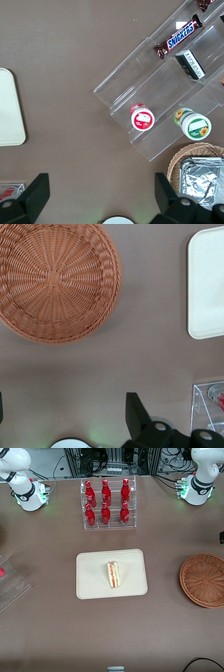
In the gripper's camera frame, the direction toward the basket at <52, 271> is up.
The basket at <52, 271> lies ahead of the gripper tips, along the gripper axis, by 13.3 in.
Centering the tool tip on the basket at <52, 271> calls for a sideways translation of 2.1 in to the left.
